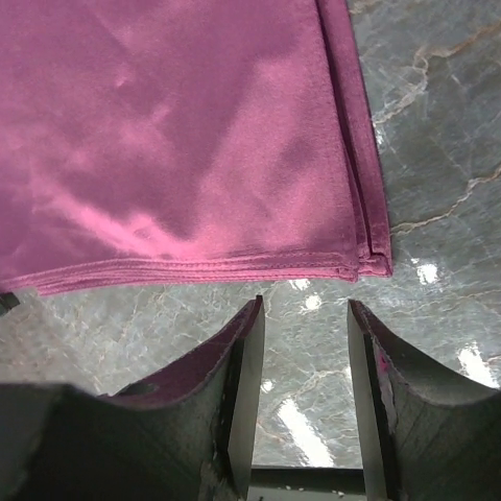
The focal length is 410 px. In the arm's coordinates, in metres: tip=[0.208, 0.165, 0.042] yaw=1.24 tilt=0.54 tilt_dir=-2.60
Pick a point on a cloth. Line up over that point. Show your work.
Cloth: at (168, 141)
Spot straight below the gripper: (328, 277)
Error right in the picture ≈ -0.078 m
Error up in the picture ≈ 0.046 m
Picture right, in the arm's axes = (cos(yaw), sin(yaw)) = (cos(1.24), sin(1.24)) = (0.325, 0.946)
Picture up, in the arm's axes = (-sin(yaw), cos(yaw)) = (-0.946, 0.325)
Move = error right × picture right + error up × picture up = -0.078 × (0.325, 0.946) + 0.046 × (-0.946, 0.325) = (-0.069, -0.059) m
Goal = tip + move = (0.208, 0.165) + (-0.069, -0.059) = (0.139, 0.106) m
Length of the move = √((-0.069)² + (-0.059)²) = 0.091 m
Lined up before the move (within 0.02 m)? 0.091 ≥ 0.02, so no
